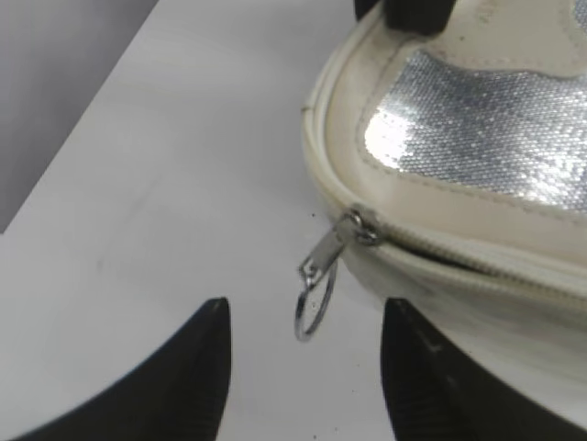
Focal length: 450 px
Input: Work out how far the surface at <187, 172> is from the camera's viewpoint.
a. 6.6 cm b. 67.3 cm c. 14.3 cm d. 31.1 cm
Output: d.
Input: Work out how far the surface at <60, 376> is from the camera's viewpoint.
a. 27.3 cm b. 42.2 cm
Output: a.
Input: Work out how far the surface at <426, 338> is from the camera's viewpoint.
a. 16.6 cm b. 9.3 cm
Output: b.
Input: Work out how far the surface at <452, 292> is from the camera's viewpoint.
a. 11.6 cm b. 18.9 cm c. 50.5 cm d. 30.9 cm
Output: a.
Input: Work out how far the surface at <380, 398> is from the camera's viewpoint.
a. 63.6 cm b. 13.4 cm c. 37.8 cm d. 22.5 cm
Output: d.
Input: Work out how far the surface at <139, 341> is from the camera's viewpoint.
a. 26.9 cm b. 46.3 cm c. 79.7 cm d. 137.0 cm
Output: a.
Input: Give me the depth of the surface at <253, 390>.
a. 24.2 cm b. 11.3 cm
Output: a.
